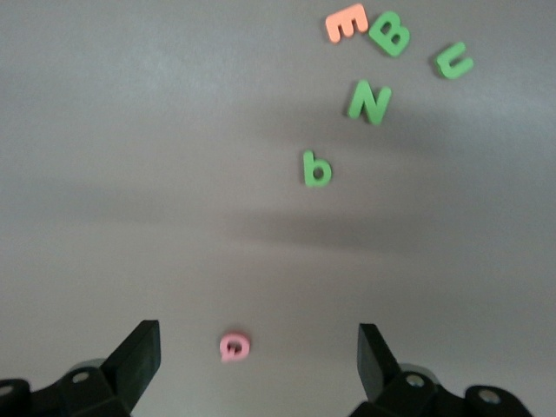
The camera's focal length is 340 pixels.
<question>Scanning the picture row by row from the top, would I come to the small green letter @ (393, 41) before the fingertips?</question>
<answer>Yes</answer>
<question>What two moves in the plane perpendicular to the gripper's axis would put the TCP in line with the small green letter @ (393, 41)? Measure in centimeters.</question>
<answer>Right 10.3 cm; up 19.4 cm</answer>
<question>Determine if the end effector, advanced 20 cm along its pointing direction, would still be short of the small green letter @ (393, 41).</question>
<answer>No</answer>
